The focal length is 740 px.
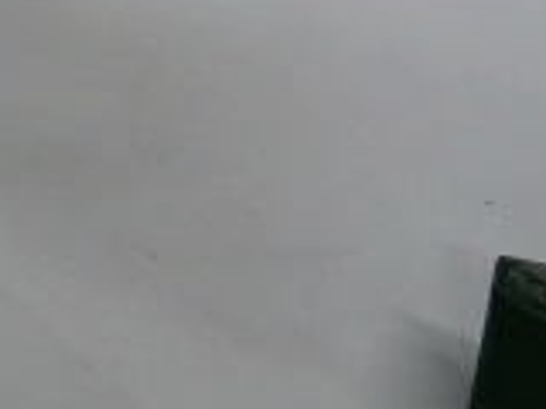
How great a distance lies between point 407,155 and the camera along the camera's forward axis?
13.0cm

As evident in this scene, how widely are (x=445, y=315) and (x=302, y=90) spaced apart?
4.5 cm

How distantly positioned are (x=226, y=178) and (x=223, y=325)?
0.03 m

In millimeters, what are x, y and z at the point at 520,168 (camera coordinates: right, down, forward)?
(39, -5, 132)

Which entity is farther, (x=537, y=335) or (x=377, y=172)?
(x=377, y=172)

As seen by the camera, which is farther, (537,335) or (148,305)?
(148,305)

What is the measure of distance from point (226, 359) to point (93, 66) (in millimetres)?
57

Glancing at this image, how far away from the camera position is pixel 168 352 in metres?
0.10

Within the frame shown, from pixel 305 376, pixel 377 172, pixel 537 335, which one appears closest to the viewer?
pixel 537 335

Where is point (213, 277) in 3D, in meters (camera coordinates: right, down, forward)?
(-0.009, 0.011, 0.112)

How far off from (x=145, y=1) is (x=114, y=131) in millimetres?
30

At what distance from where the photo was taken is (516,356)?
0.288 feet

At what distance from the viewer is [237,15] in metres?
0.14

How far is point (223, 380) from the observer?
104 mm

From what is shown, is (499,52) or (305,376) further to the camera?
(499,52)

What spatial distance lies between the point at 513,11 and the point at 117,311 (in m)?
0.09

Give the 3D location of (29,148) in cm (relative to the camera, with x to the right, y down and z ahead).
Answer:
(-4.0, -0.9, 11.7)

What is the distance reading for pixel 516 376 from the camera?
0.09m

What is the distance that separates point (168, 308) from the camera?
0.354ft

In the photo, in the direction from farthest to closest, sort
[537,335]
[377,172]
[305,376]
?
[377,172] > [305,376] > [537,335]

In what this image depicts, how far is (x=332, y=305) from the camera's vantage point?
0.372 feet

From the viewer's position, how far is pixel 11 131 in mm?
119
